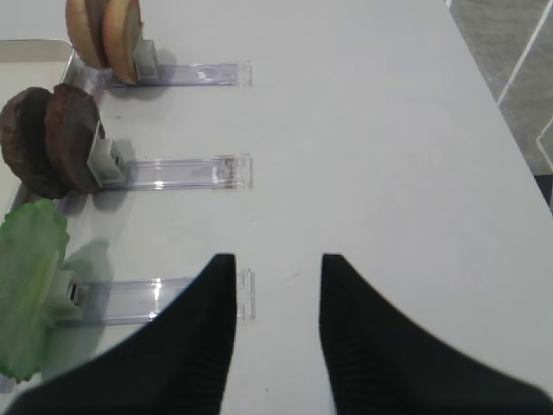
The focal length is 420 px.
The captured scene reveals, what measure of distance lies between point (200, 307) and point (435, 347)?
0.148 feet

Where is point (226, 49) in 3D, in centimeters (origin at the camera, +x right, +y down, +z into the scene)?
(-5.9, -16.3, 47.6)

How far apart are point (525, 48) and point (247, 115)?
185.6 cm

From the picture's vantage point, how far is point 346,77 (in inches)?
18.07

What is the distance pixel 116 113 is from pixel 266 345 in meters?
0.262

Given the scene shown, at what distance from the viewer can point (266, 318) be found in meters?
0.298

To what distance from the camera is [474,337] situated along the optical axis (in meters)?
0.300

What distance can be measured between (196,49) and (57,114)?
22.8 centimetres

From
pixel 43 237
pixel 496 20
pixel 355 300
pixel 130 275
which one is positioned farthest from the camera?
pixel 496 20

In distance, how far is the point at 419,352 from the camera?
71 millimetres

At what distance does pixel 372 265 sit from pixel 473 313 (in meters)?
0.078

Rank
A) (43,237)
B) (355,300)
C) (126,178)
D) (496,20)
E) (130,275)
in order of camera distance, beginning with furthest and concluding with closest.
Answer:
(496,20) > (126,178) > (130,275) > (43,237) > (355,300)

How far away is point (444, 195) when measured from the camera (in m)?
0.371

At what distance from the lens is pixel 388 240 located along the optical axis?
34.1 cm

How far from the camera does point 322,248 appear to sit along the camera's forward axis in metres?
0.333

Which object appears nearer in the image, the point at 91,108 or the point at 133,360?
the point at 133,360

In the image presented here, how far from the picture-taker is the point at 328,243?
1.103ft

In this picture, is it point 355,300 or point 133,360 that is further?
point 355,300

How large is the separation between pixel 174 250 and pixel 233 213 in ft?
0.181

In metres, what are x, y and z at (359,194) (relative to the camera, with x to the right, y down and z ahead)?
(0.070, 0.000, 0.366)

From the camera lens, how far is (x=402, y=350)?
7.1 centimetres

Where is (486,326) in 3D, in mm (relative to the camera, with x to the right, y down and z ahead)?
(149, 95, 305)
